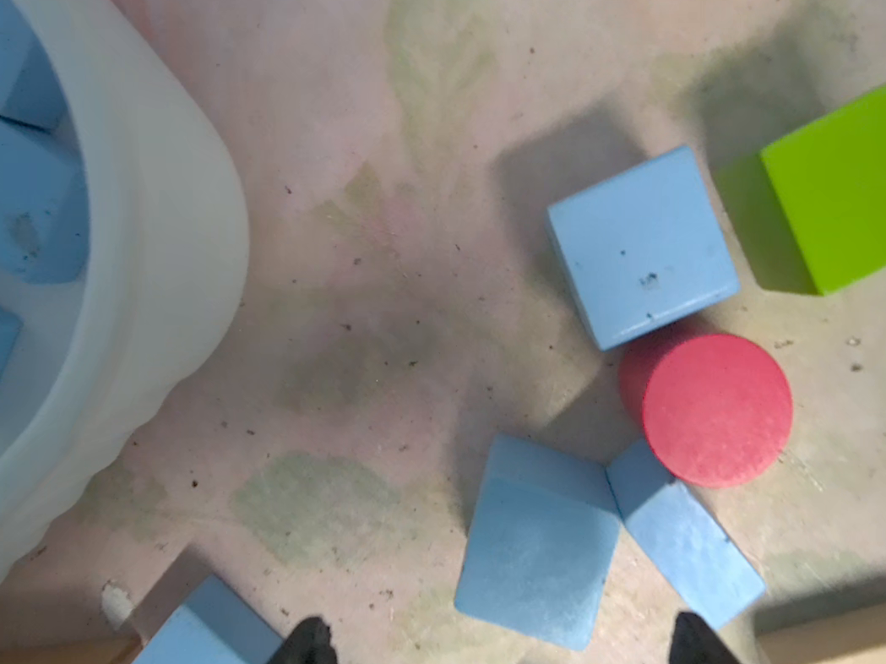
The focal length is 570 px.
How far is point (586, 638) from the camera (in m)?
0.12
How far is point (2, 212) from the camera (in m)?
0.13
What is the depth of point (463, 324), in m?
0.14
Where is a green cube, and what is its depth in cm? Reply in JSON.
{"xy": [840, 198], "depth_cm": 10.7}
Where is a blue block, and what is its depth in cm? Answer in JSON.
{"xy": [638, 237], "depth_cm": 11.1}
